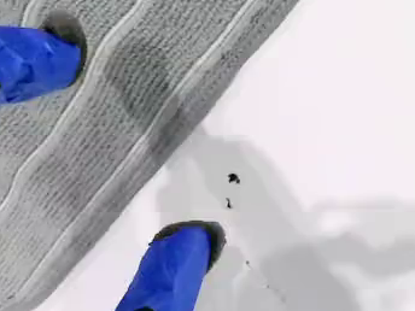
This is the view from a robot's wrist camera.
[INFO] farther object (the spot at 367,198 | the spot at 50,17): The spot at 50,17
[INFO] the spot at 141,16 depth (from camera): 6.3 inches
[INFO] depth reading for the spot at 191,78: 6.3 inches
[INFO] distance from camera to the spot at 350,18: 5.5 inches
